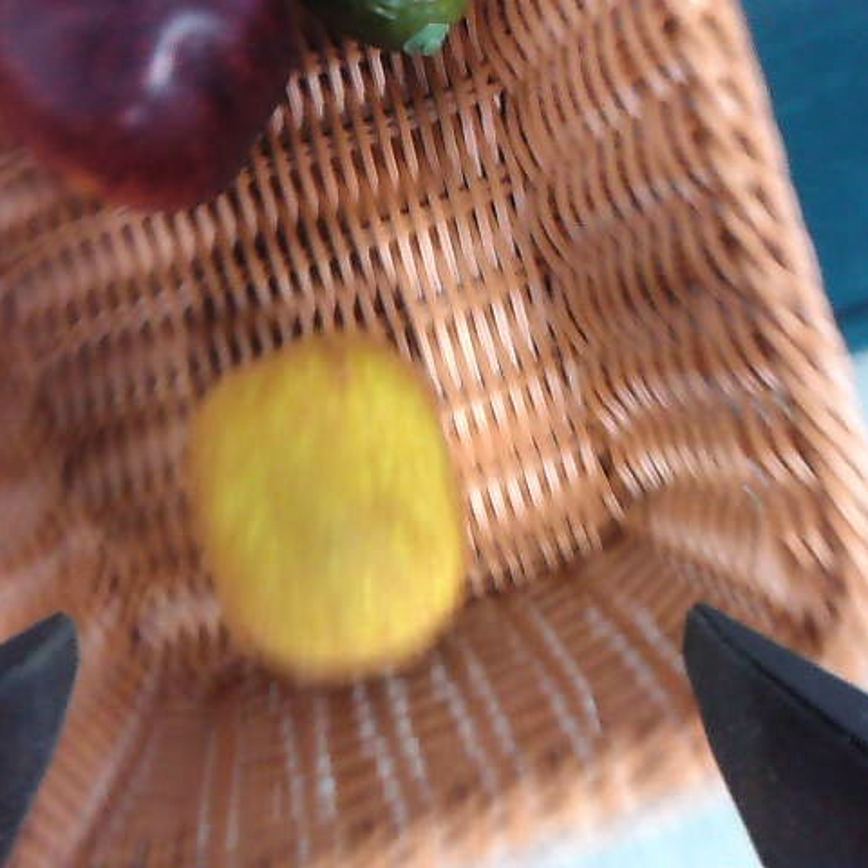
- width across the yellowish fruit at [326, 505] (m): 0.06
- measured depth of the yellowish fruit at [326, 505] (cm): 17
